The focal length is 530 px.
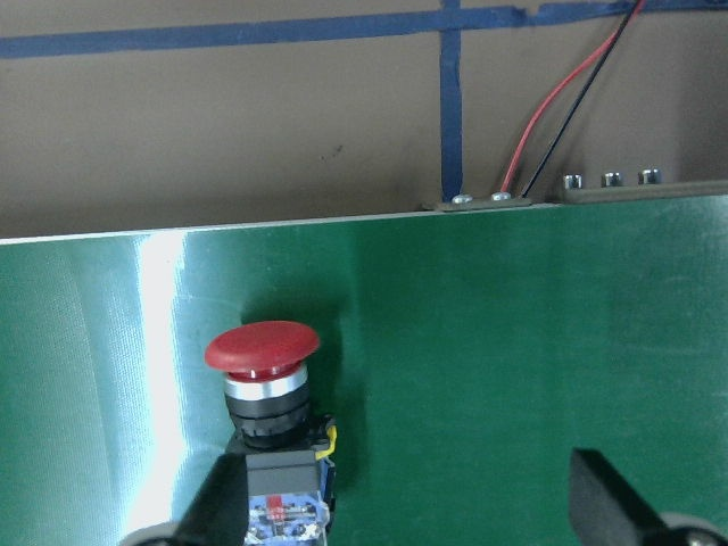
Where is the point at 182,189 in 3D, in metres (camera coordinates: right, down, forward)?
(-0.094, -0.040, 0.262)

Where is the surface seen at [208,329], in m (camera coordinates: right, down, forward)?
(-0.062, 0.023, 0.202)

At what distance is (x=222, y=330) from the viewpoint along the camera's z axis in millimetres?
202

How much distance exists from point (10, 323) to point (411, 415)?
16.1 cm

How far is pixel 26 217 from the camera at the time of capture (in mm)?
267

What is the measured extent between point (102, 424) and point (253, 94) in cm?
16.1

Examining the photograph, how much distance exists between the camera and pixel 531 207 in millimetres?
190

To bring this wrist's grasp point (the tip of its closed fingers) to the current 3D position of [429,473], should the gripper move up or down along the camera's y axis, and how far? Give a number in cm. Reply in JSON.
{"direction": "down", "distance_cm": 2.0}

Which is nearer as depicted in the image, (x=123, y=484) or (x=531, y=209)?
(x=531, y=209)

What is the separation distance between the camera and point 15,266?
0.202 meters

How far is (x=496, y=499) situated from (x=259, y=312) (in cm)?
11.8

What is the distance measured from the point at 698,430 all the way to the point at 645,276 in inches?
2.54

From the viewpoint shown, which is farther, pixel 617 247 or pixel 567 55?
pixel 567 55

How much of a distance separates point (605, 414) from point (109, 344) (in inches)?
7.63

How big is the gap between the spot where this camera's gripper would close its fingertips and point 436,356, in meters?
0.051

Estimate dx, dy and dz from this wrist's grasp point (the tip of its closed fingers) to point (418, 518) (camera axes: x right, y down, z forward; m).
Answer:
(0.008, 0.039, 0.049)

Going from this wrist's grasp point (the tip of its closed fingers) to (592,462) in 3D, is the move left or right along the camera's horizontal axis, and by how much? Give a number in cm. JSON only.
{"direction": "right", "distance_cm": 4.6}

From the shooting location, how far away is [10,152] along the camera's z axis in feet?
0.861

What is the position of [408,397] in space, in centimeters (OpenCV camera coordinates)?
(1.5, 5.0, 20.4)

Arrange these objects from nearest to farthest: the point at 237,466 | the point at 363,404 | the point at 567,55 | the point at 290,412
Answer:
the point at 237,466
the point at 290,412
the point at 363,404
the point at 567,55

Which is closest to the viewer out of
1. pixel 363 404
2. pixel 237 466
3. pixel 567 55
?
pixel 237 466

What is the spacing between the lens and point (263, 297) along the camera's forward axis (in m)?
0.200

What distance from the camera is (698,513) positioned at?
204 millimetres

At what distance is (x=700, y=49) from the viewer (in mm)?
243

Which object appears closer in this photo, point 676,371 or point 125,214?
point 676,371

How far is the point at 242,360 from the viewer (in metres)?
0.177

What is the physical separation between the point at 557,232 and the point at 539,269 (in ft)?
0.048
